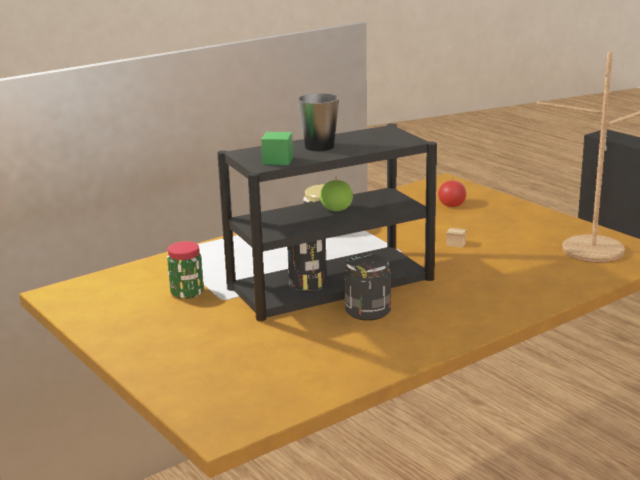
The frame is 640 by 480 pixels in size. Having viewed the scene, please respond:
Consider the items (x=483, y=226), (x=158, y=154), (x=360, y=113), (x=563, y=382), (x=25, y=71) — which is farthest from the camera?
(x=25, y=71)

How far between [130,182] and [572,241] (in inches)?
41.66

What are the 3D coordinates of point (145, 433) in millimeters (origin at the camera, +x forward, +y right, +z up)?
(2643, -471, -522)

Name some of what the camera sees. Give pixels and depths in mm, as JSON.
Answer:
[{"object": "jar", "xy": [185, 270], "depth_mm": 1863}, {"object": "block", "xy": [456, 237], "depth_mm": 2089}]

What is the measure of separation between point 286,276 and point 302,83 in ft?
2.775

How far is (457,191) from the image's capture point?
2286 mm

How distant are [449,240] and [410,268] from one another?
7.26 inches

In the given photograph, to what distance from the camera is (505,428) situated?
286.6 cm

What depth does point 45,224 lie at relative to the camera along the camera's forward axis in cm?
229.2

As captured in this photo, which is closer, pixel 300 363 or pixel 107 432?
pixel 300 363

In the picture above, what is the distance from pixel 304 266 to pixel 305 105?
30.0 centimetres

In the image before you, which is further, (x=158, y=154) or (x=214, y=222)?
(x=214, y=222)

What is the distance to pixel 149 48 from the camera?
17.247ft

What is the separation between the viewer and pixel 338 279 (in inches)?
75.24

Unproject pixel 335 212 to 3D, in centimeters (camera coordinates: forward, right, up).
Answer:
(188.2, 3.0, 5.3)

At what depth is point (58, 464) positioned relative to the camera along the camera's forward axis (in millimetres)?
2505

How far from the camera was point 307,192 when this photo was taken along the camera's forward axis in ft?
7.060

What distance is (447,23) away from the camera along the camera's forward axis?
5.913 meters
